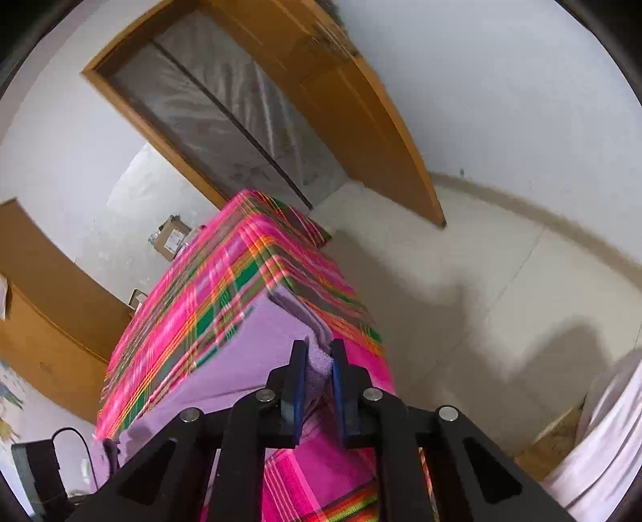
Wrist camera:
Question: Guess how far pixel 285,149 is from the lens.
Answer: 157.2 centimetres.

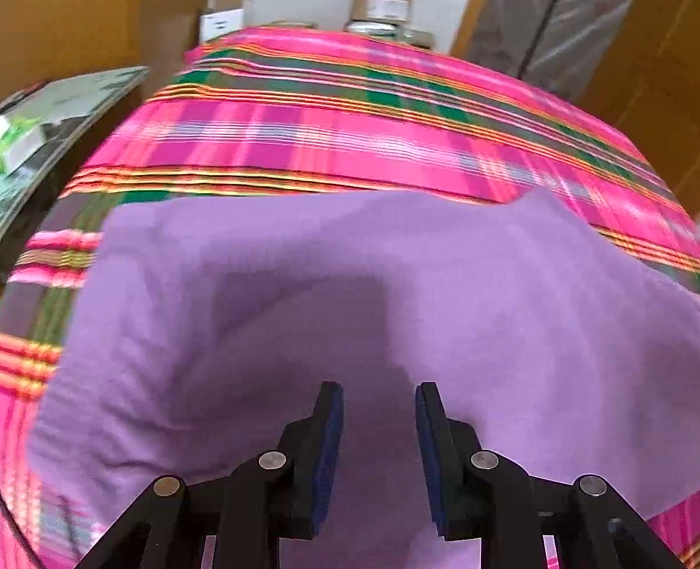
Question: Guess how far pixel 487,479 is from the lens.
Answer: 6.6 centimetres.

